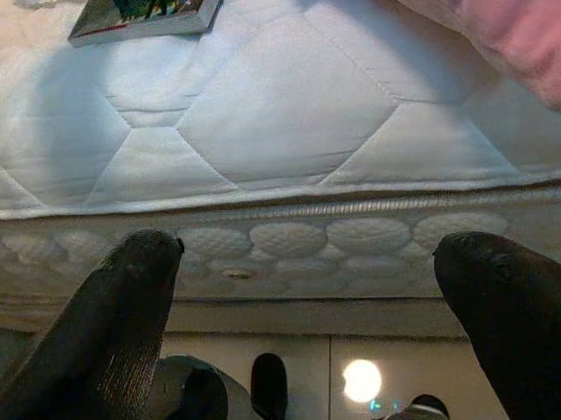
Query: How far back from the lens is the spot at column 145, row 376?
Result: Estimated at 0.077 meters.
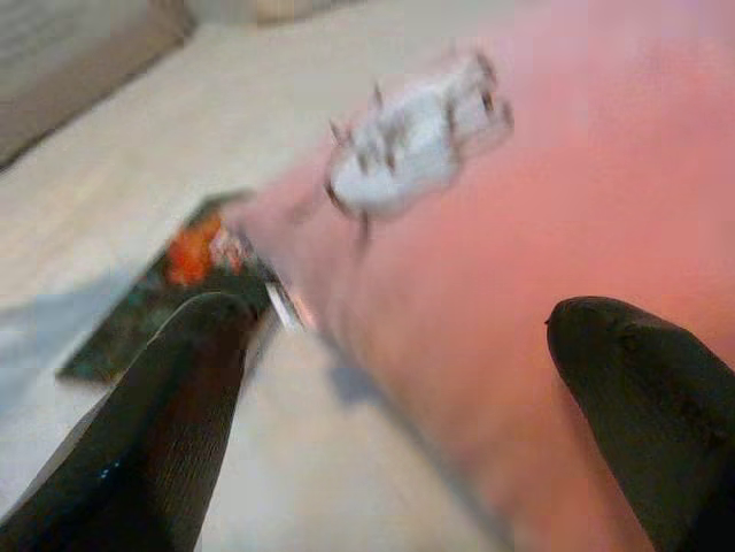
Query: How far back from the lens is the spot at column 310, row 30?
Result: Estimated at 0.856 meters.
